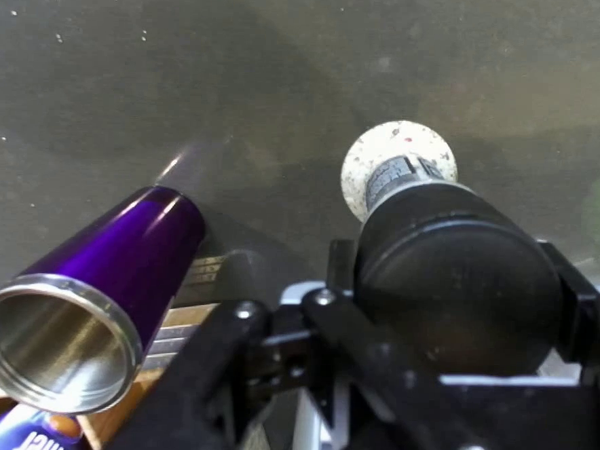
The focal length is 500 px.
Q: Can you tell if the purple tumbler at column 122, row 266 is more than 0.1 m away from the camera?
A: yes
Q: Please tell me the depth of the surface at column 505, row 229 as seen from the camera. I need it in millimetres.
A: That's 124 mm.
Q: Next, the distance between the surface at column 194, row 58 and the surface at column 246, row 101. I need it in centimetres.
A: Approximately 4.4 cm.
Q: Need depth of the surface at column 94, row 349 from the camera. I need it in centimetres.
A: Roughly 29.6 cm.
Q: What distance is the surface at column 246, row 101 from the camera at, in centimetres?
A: Looks like 36.0 cm.
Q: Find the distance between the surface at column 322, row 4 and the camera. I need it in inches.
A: It's about 12.8 in away.
